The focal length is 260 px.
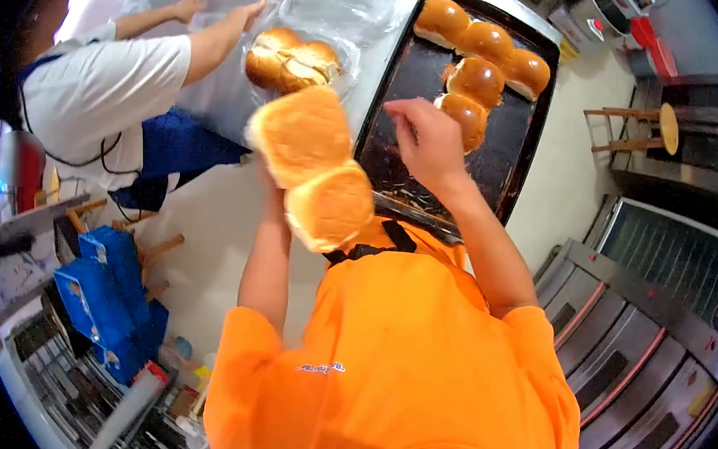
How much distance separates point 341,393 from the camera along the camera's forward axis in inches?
7.81

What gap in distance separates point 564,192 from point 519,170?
2190 mm

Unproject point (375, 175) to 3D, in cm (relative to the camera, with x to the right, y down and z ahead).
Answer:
(3.8, -11.6, 61.2)

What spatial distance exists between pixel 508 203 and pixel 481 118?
227 millimetres

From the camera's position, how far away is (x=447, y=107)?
1.627ft

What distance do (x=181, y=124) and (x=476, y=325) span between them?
87.9 centimetres

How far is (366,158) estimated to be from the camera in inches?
23.56

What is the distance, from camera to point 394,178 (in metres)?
0.61

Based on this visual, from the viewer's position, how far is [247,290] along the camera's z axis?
436 mm

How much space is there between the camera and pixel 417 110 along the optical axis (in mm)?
296

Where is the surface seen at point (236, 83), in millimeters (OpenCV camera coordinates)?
(-371, -414, 637)

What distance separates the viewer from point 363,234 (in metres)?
0.54

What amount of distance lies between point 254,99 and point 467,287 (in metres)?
0.62

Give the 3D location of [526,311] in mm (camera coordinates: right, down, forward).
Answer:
(265, 141, 338)

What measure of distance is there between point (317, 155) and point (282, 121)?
0.216ft

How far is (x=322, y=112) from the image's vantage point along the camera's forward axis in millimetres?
315

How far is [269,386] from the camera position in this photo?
21.1cm
